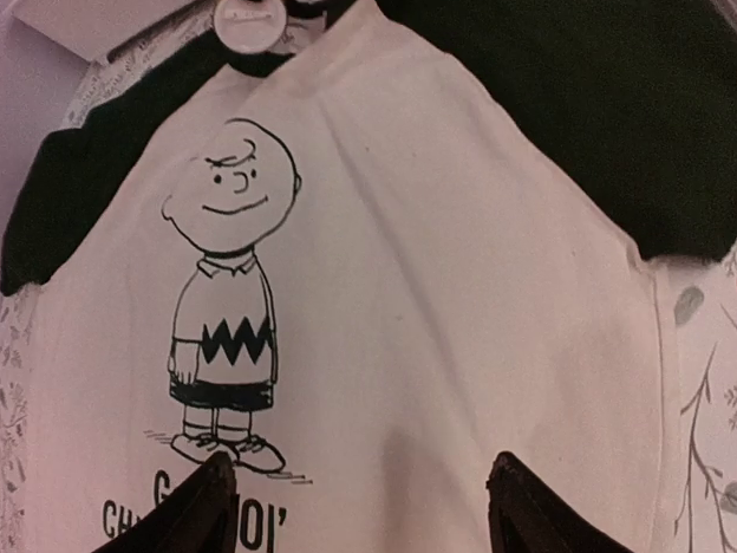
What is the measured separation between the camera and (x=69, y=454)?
23.8 cm

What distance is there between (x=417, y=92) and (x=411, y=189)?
66 millimetres

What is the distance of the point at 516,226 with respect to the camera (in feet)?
0.597

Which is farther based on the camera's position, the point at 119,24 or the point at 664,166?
the point at 119,24

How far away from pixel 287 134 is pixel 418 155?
90 millimetres

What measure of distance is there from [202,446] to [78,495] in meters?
0.152

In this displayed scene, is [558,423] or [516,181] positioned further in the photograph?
[516,181]

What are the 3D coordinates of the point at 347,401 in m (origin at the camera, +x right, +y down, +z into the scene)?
(-0.010, 0.059, 0.185)

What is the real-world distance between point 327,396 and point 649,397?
15.0 cm

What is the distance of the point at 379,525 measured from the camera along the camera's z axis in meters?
0.162

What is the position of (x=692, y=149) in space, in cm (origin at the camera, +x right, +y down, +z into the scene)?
(16.7, -6.4, 15.3)

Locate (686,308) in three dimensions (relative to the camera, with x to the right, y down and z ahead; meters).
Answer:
(0.146, 0.016, 0.145)

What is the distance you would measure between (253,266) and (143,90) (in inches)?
10.47

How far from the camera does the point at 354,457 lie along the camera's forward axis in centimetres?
17.6

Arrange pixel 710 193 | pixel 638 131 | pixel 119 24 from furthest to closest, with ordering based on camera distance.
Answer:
1. pixel 119 24
2. pixel 638 131
3. pixel 710 193

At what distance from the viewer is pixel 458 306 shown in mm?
181

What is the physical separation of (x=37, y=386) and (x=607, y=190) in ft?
1.497

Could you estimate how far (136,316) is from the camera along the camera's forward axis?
0.246 m

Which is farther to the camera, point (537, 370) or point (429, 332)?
point (429, 332)

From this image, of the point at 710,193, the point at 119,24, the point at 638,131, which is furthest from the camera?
the point at 119,24

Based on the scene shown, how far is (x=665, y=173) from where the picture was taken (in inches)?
6.19

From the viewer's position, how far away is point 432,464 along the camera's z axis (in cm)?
16.4

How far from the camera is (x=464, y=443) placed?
16.3 cm
